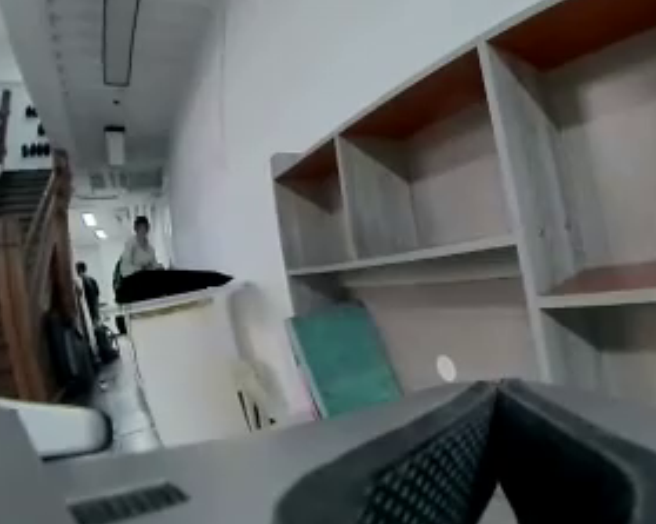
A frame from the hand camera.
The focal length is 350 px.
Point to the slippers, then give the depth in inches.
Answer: No slippers in view, so I can't say.
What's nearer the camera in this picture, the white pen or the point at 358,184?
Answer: There isn't a white pen in this view.
